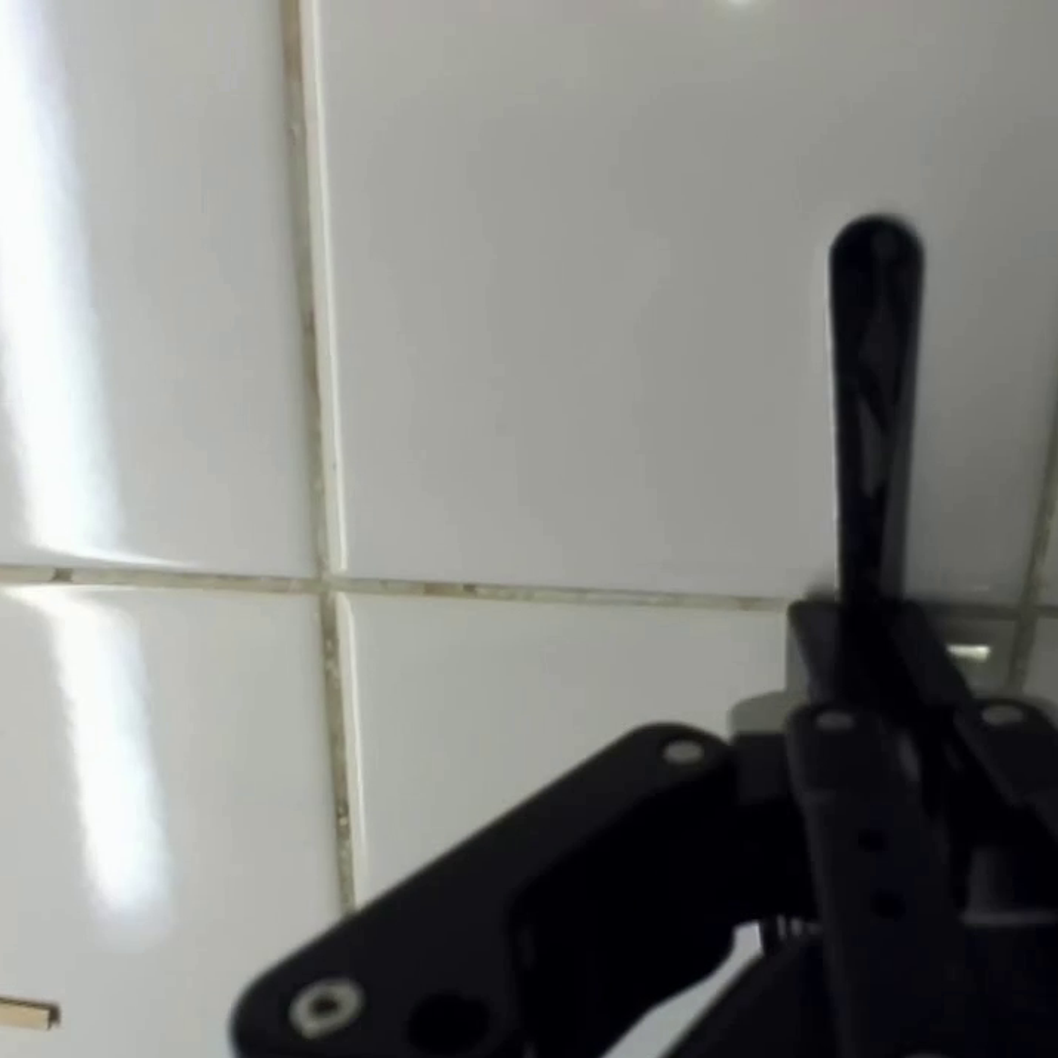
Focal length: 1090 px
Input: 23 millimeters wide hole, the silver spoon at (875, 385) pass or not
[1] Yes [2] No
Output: [1]
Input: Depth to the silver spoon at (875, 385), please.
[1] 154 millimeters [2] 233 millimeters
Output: [1]
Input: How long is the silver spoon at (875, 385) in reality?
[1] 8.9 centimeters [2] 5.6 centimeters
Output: [2]
